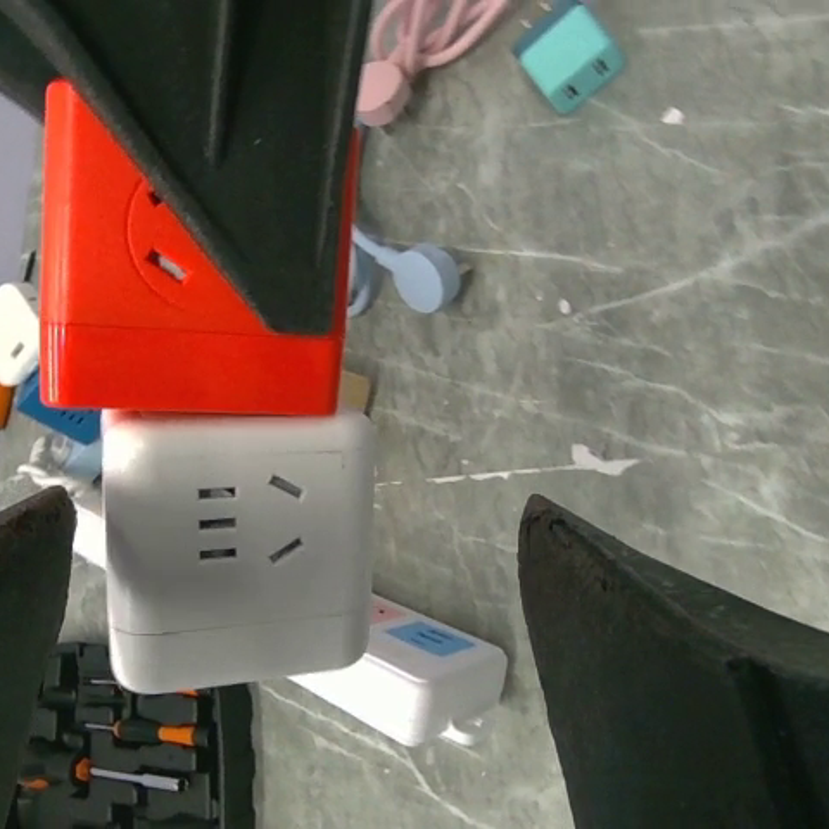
To get rid of the white plastic cube socket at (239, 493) with a single half-width crop, which side should I cut away, right or left? Left
If you scanned the image starting at its right edge, which would you reach last, the white plastic cube socket or the plug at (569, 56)? The white plastic cube socket
Is the plug lost if only the left half of the frame is kept? Yes
If the photo were rotated 90 degrees clockwise, which would be further right: the plug or the white plastic cube socket? The plug
Would the white plastic cube socket need a longer hook than the plug to pull it in to the camera? No
